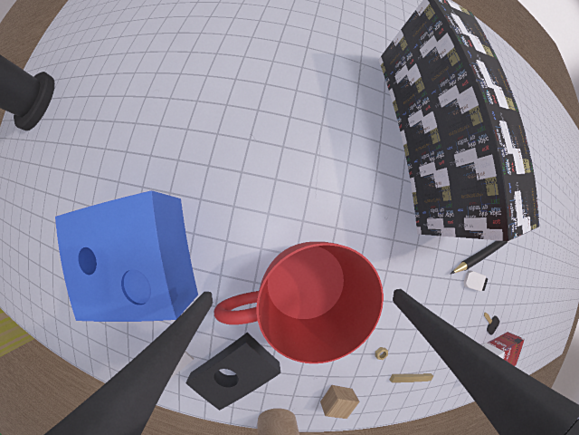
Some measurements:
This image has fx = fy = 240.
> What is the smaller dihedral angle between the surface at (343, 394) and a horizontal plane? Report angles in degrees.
90
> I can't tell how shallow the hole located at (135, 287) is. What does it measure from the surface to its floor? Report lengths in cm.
0.4
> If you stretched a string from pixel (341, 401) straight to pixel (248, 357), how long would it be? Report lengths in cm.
10.7
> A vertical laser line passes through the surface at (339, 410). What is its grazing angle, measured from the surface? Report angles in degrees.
90
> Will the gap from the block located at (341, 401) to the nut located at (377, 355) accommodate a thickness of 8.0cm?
No
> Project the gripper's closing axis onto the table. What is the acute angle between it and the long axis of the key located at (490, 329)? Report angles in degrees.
41
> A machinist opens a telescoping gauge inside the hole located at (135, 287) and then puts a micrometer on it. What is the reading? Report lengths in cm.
2.6
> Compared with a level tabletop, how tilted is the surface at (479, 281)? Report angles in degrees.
1
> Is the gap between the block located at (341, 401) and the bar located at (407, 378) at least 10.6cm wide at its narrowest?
No
